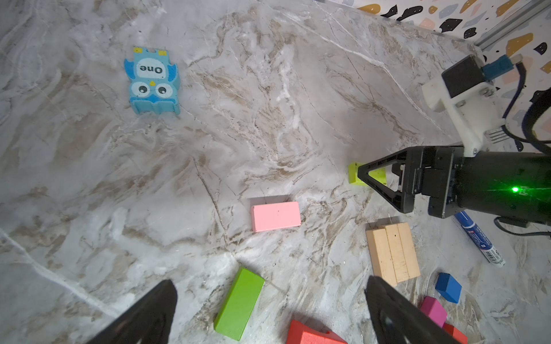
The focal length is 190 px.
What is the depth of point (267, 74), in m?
0.297
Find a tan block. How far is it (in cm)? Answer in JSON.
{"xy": [408, 248], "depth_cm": 29.6}
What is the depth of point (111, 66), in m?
0.228
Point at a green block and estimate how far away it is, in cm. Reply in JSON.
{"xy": [232, 318], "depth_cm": 20.0}
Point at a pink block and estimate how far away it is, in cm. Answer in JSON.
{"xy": [278, 215], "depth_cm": 23.9}
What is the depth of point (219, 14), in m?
0.292
